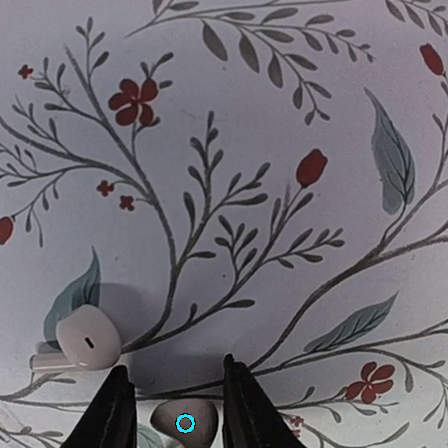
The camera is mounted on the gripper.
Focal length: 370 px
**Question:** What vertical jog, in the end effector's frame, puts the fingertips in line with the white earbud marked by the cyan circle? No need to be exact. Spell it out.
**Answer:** Down eleven millimetres.

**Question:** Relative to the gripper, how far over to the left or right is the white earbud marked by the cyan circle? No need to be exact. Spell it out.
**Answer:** Right two millimetres.

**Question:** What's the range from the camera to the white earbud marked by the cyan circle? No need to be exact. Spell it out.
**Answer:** Ninety-one millimetres.

